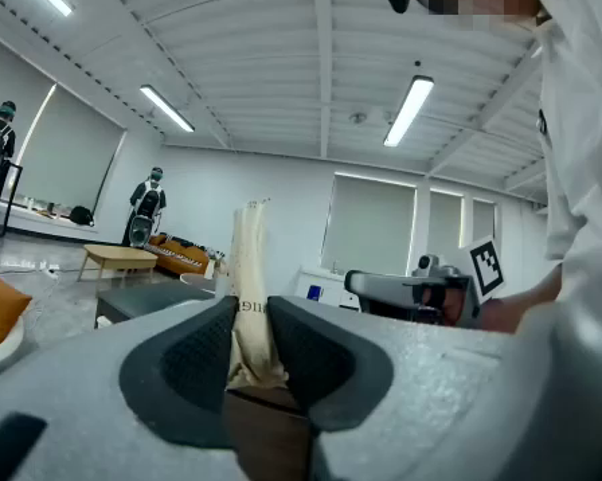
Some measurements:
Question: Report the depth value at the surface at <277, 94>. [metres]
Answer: 2.21 metres

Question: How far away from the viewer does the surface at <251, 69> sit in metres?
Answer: 1.76 metres

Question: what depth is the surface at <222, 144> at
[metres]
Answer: 3.44 metres

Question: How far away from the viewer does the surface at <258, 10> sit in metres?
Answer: 1.02 metres

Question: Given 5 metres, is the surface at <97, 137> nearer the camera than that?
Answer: yes

